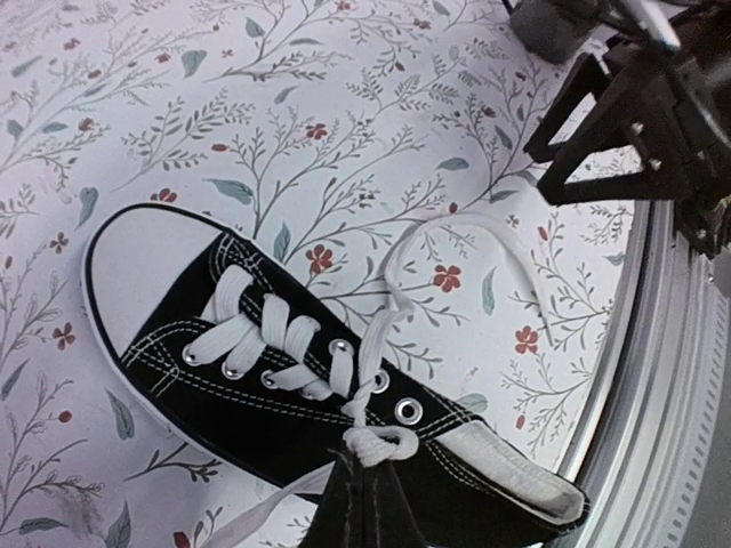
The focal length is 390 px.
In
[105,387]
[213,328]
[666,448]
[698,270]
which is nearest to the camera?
[213,328]

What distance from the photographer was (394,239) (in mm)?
222

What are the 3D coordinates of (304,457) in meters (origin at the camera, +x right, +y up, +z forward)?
(-0.024, -0.077, 0.146)

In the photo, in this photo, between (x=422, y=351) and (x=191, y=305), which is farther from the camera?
(x=422, y=351)

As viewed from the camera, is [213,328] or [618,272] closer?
[213,328]

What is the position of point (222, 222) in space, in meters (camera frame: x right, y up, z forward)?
(-0.077, 0.025, 0.203)

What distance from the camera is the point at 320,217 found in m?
0.217

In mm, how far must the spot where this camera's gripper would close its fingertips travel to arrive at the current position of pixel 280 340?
60

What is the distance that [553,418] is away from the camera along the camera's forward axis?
0.667 feet

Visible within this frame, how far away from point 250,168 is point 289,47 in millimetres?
120

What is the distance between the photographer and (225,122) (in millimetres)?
226

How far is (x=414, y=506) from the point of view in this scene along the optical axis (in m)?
0.142

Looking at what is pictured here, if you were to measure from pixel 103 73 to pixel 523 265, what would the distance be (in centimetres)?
33.0

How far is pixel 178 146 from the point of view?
0.213 meters

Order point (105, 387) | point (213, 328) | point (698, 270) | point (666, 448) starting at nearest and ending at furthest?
1. point (213, 328)
2. point (105, 387)
3. point (666, 448)
4. point (698, 270)

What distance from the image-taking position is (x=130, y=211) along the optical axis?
15.2cm

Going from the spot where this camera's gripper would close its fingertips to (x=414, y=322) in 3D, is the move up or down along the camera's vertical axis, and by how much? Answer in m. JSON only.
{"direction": "up", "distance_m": 0.023}

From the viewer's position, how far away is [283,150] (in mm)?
228

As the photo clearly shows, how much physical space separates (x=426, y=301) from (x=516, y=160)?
5.55 inches

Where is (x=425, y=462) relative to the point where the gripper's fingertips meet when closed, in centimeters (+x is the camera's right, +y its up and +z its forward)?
(2.6, -2.9, 5.4)

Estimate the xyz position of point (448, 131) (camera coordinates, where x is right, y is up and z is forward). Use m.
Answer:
(0.062, 0.098, 0.264)

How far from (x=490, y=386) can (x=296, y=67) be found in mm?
249

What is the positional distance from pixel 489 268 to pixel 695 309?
235 mm

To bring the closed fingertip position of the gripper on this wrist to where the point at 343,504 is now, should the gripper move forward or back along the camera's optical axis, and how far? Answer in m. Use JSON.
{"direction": "back", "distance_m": 0.026}

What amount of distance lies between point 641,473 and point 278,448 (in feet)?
0.820

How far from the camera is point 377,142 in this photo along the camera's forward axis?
0.246m

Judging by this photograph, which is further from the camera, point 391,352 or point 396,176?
point 396,176
